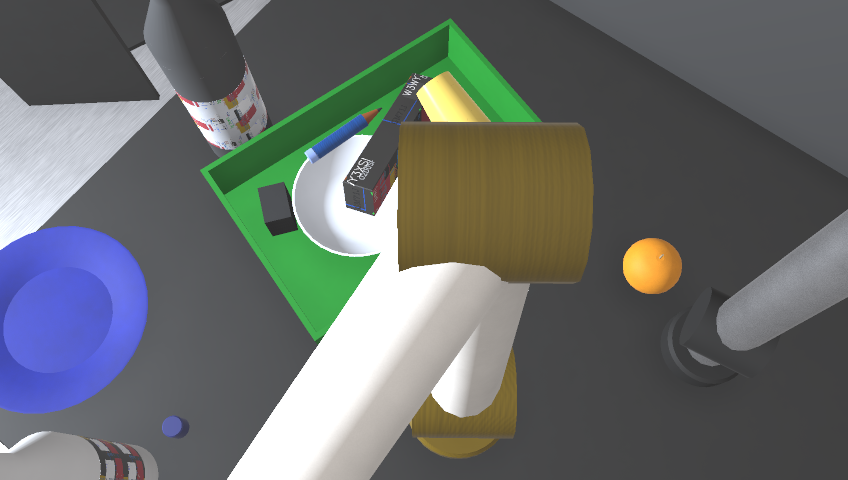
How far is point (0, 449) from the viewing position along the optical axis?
1.45 meters

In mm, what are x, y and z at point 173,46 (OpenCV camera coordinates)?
(-254, -196, 707)

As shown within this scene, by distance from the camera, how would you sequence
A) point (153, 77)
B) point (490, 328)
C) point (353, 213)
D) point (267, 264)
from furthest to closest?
point (153, 77), point (353, 213), point (267, 264), point (490, 328)

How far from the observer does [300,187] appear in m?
0.88

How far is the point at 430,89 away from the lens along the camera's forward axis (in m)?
0.84

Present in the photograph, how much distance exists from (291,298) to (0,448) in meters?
1.05

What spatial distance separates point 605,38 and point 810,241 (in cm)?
52.5

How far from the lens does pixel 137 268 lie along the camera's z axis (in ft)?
2.85

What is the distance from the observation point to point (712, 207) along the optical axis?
91.1 cm

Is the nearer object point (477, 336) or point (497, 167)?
point (497, 167)

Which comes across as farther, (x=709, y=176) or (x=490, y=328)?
(x=709, y=176)

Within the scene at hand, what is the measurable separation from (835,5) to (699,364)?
0.41m

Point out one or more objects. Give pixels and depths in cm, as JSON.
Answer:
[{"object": "plate", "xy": [66, 317], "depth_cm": 86.3}, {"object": "cylinder", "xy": [175, 427], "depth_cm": 79.7}]

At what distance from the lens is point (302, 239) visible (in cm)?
89.7

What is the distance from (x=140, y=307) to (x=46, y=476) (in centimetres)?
28.6

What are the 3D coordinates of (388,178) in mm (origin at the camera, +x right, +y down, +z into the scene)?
(-42, -72, 823)

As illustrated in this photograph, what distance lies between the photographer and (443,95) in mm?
834

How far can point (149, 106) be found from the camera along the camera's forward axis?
173.0cm
